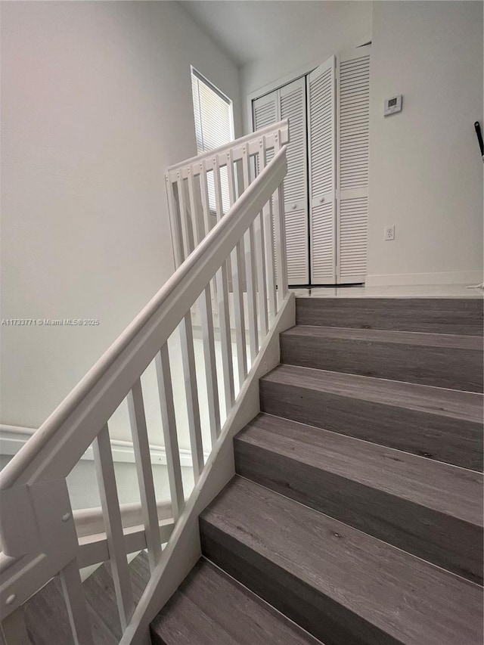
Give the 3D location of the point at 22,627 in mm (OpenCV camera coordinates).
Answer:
(-457, 634, 584)

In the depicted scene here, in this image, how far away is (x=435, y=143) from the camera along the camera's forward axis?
2.33 meters

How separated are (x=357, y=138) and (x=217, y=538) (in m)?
3.46

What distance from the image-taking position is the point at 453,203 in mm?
2330

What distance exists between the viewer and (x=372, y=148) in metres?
2.60

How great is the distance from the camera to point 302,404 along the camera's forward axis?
1241mm

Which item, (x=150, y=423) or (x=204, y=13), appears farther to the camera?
(x=204, y=13)

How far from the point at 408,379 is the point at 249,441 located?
723 millimetres

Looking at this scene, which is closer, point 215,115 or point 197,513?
point 197,513

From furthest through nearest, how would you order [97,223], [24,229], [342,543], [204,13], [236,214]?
[204,13] > [97,223] > [24,229] > [236,214] > [342,543]

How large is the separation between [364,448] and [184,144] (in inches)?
114

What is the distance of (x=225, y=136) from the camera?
350 cm

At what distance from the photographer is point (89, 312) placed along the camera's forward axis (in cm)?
190

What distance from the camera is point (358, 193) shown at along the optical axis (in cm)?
293

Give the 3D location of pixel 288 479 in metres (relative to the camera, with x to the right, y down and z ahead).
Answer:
(0.17, 0.58, 1.04)

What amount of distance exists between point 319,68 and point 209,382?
3561mm

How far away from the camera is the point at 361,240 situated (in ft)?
9.82

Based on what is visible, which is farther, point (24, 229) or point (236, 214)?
point (24, 229)

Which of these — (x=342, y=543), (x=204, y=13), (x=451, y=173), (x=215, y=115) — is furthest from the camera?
(x=215, y=115)

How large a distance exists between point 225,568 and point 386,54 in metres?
3.70

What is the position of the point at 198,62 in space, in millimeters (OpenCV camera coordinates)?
(-445, -2661, 2873)

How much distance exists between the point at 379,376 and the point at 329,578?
769 mm

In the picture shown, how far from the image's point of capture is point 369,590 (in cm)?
73
